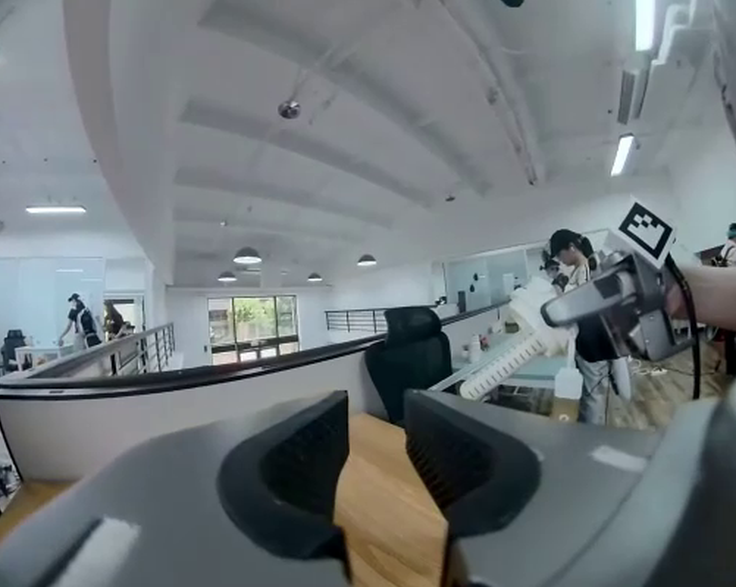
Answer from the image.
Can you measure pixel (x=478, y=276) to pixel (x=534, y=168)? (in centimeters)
I'd say 285.0 centimeters.
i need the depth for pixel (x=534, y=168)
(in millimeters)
Roughly 3170 millimeters.
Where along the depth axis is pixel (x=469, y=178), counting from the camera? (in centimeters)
About 405.9 centimeters.
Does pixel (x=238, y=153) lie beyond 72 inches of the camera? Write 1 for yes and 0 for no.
1
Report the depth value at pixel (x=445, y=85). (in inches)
78.3 inches.
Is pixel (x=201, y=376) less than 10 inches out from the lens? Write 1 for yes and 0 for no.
0
